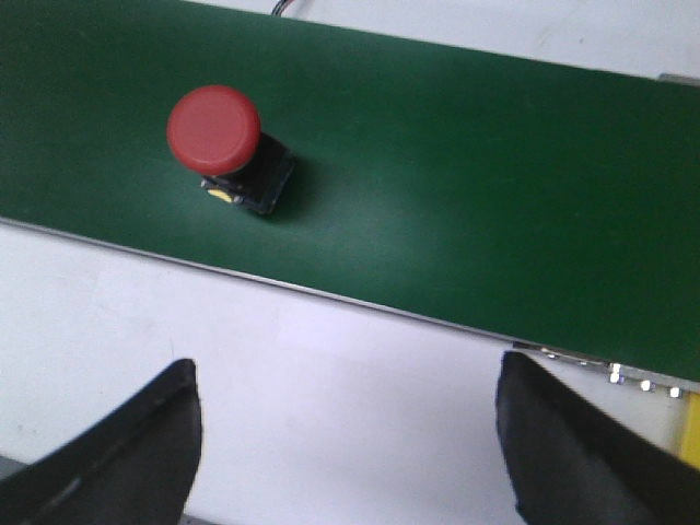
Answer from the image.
Relative to the camera, the red button at column 225, row 141 sits at a depth of 21 centimeters.
In this image, the red button at column 225, row 141 sits on the gripper's left.
In the end effector frame, the vertical misalignment between the approach axis and the red button at column 225, row 141 is 4 centimeters up.
